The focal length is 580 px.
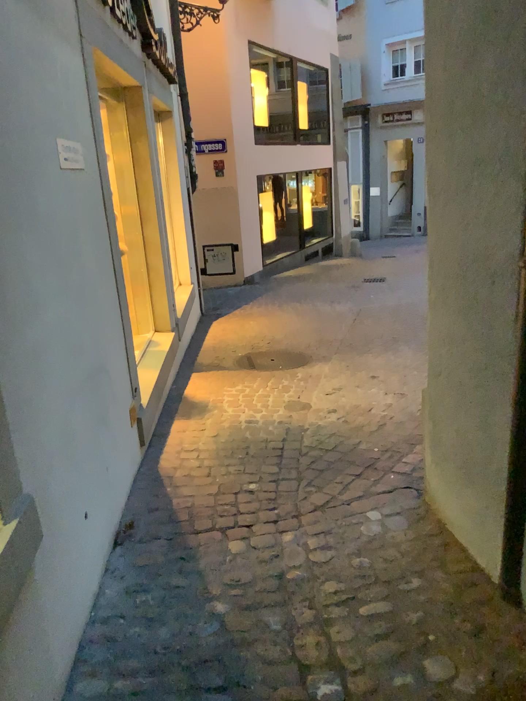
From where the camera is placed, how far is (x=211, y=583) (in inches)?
84.8

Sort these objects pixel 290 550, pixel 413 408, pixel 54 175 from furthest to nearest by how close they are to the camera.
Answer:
pixel 413 408 → pixel 290 550 → pixel 54 175

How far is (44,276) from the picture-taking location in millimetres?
1809

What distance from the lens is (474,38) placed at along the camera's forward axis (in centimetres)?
175

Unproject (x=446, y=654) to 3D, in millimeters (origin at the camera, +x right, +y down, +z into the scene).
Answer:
(550, 929, 1731)

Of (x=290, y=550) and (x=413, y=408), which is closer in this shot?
(x=290, y=550)

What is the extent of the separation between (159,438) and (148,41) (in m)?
3.23

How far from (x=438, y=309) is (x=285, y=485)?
1212 mm

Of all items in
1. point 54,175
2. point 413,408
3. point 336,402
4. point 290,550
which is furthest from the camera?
point 336,402

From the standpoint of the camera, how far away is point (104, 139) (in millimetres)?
3494

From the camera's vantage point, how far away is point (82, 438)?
83.3 inches

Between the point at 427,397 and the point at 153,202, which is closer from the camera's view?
the point at 427,397

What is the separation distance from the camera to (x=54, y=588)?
164 cm

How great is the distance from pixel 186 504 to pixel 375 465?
98cm

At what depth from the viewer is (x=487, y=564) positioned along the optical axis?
202 centimetres

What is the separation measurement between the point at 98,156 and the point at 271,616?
7.15ft

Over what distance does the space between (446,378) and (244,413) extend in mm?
1914

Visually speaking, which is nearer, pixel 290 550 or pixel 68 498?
pixel 68 498

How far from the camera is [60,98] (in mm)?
2193

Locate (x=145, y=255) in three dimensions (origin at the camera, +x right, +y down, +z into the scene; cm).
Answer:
(-92, -70, 459)

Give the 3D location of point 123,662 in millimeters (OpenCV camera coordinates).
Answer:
(-423, 978, 1775)

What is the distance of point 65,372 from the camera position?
6.45 ft

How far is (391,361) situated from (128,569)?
304cm
